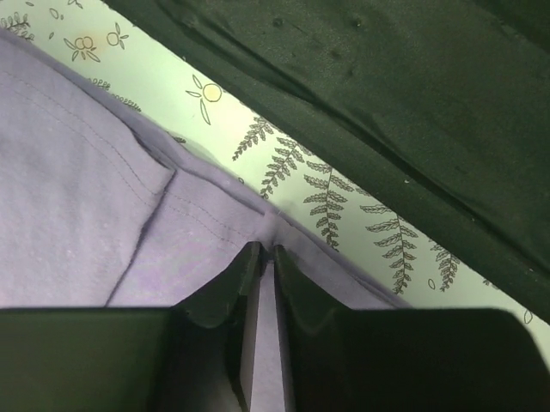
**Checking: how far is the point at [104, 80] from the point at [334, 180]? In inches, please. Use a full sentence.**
The actual distance between the point at [104, 80] and the point at [334, 180] is close to 4.5 inches.

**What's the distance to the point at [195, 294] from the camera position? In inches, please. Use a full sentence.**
The point at [195, 294] lies at roughly 3.5 inches from the camera.

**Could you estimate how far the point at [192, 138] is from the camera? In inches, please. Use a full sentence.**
The range from the camera to the point at [192, 138] is 6.0 inches.

